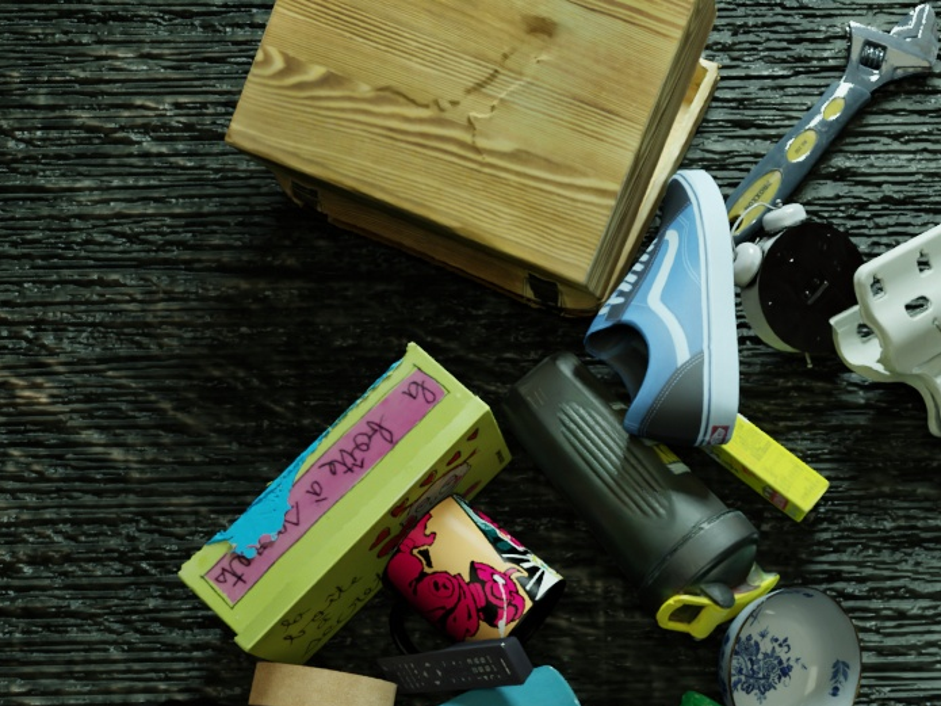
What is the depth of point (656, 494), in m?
0.822
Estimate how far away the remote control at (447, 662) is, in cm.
83.2
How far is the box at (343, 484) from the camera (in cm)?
84.9
